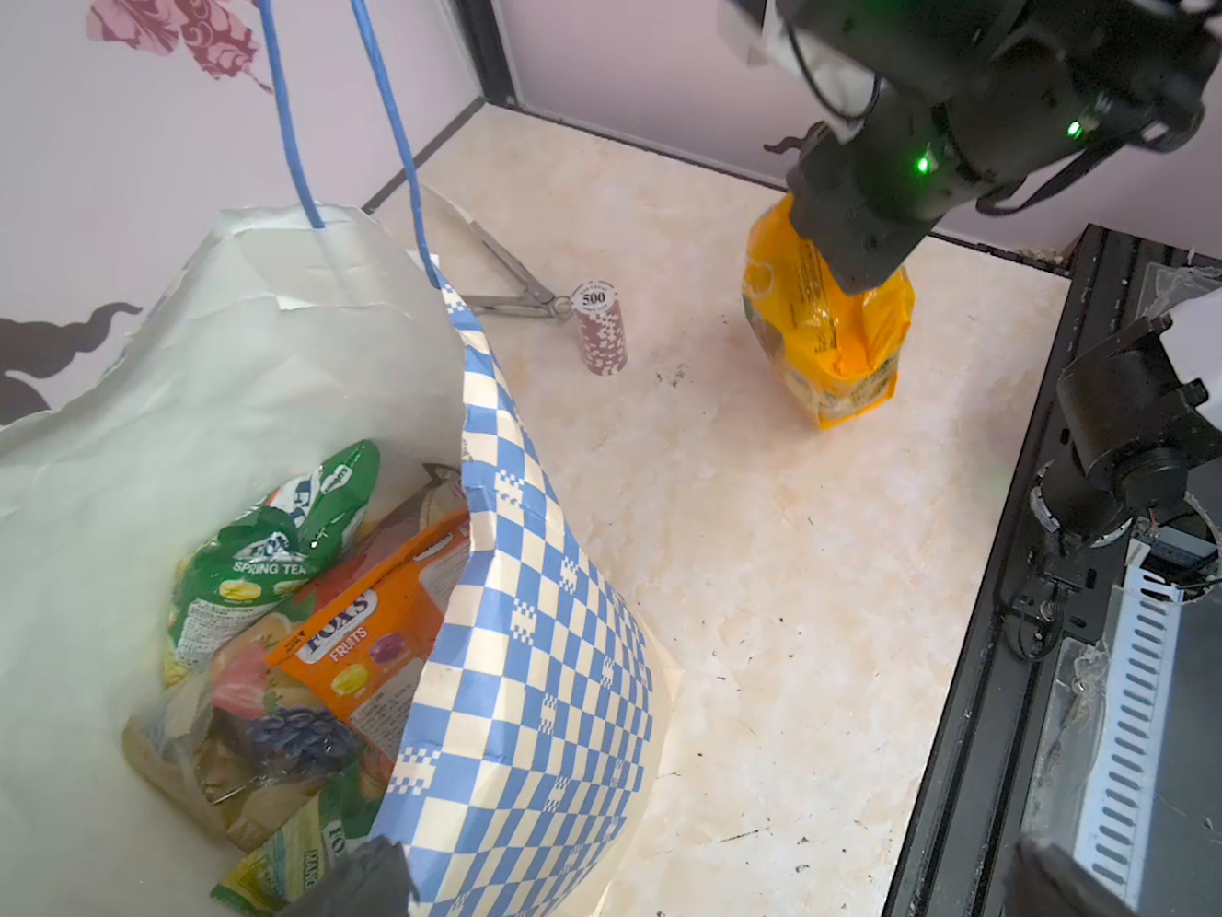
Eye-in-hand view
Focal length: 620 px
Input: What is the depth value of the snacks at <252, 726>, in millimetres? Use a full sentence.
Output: The snacks at <252, 726> sits 312 mm from the camera.
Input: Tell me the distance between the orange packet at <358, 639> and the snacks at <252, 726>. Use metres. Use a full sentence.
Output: The estimated distance from the snacks at <252, 726> to the orange packet at <358, 639> is 0.077 m.
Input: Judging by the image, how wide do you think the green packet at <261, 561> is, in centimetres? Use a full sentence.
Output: The green packet at <261, 561> is approximately 5.1 cm in width.
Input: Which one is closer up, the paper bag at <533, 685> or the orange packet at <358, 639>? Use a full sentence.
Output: Between the paper bag at <533, 685> and the orange packet at <358, 639>, the one more in the foreground is the paper bag.
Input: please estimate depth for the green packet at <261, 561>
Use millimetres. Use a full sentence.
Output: Along the camera's viewing axis, the green packet at <261, 561> is 326 mm out.
